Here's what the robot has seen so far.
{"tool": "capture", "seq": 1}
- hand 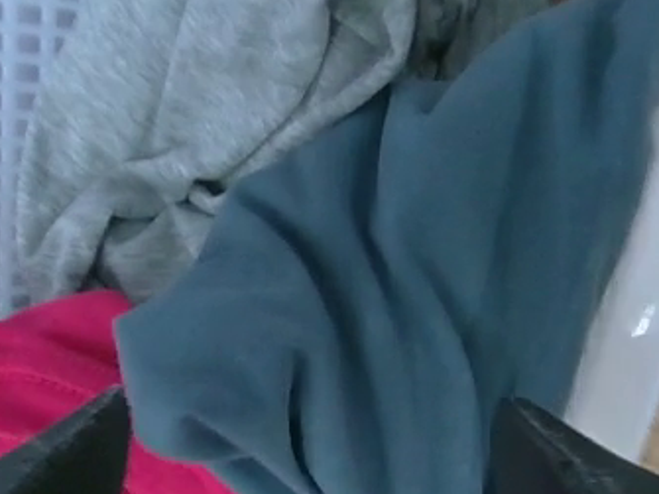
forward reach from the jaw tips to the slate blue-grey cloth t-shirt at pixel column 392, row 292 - 45 mm.
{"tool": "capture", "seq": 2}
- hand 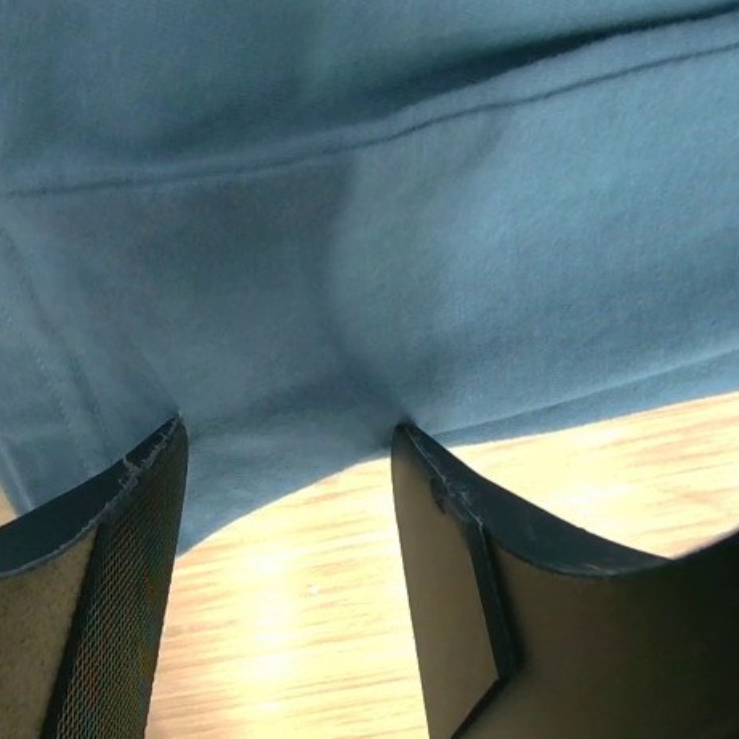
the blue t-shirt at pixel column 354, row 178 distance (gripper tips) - 61 mm.
